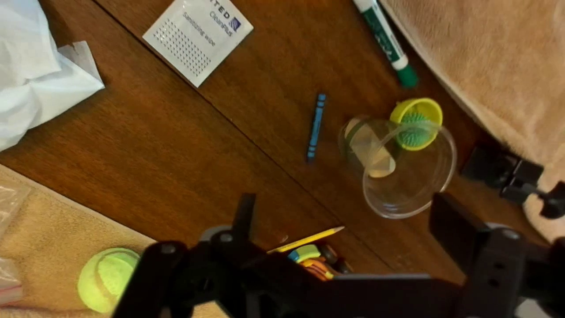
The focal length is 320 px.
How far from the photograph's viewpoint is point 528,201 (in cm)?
50.2

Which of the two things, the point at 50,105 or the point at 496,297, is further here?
the point at 50,105

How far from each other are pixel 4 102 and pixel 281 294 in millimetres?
292

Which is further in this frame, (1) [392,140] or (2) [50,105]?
(1) [392,140]

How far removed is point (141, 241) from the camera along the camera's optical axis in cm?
36.6

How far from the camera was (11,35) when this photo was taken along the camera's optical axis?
0.820 feet

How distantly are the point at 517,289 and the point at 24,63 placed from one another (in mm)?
345

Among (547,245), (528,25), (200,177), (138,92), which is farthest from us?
(547,245)

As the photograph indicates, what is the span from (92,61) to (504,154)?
1.606ft

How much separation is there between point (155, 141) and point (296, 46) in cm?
17.5

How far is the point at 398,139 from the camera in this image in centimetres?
36.4

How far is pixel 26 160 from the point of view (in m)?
0.307

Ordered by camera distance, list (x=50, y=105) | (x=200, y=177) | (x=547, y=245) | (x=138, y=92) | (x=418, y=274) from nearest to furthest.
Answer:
1. (x=50, y=105)
2. (x=138, y=92)
3. (x=200, y=177)
4. (x=418, y=274)
5. (x=547, y=245)

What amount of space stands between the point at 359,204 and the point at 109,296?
32.4cm

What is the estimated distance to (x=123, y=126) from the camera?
1.044 feet

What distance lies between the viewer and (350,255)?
18.33 inches

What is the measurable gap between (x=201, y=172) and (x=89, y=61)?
147 mm

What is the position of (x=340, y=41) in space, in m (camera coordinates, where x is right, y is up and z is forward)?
(0.059, 0.126, 0.341)

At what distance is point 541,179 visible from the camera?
46.9cm

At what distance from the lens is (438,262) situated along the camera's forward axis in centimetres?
51.9

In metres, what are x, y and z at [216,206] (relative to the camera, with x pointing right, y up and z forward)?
(-0.079, -0.054, 0.380)

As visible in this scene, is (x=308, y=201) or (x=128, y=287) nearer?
(x=128, y=287)

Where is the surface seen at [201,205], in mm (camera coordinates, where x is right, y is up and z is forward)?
(-96, -51, 373)
